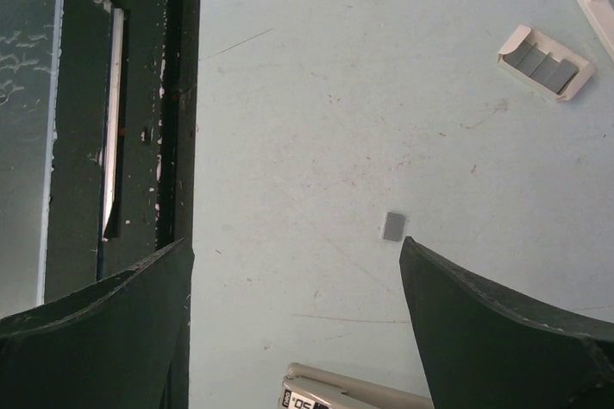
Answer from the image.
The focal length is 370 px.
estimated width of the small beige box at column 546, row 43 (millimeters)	39
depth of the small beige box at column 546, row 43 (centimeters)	29.0
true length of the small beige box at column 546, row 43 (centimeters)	6.6
